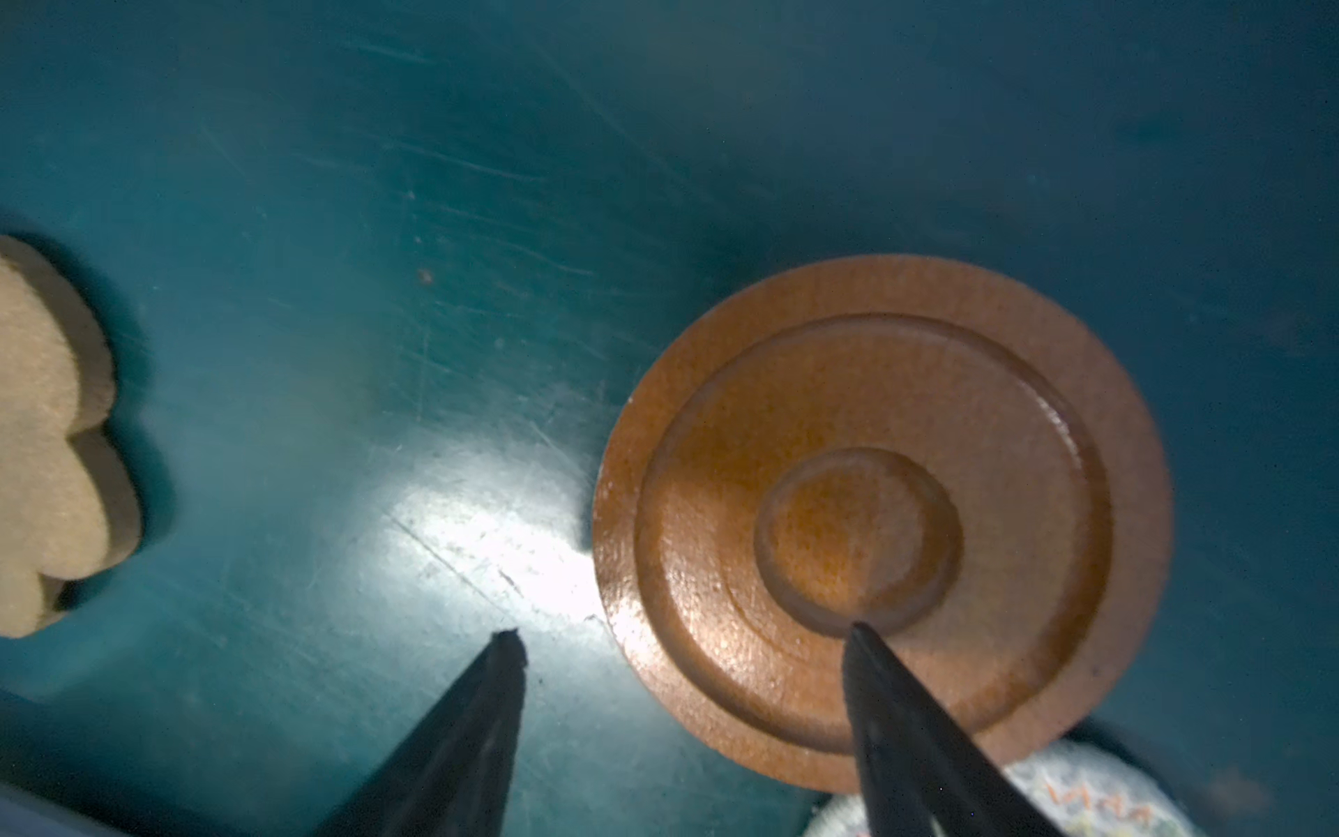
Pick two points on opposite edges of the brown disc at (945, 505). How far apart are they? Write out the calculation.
Real size ~ 11.2 cm
Edges: (597, 572), (1164, 464)
Size in the image = sqrt((1164 - 597)**2 + (572 - 464)**2) = 577 px
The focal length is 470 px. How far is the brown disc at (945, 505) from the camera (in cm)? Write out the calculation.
Depth = focal length * real size / size in the image = 470 * 11.2 / 577 = 9.1 cm
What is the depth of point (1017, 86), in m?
0.083
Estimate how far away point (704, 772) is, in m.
0.124
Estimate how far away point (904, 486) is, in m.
0.098
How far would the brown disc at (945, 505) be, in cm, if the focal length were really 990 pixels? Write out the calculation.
Depth = focal length * real size / size in the image = 990 * 11.2 / 577 = 19.2 cm
